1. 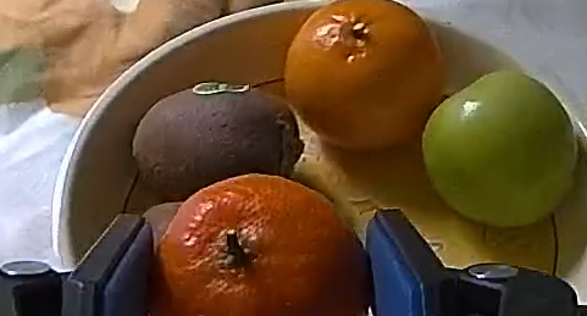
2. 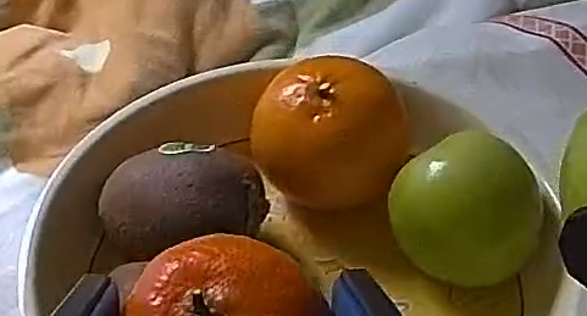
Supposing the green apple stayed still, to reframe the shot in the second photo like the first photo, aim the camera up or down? down
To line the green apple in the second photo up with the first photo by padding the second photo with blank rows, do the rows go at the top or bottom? bottom
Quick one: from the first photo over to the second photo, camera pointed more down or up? up
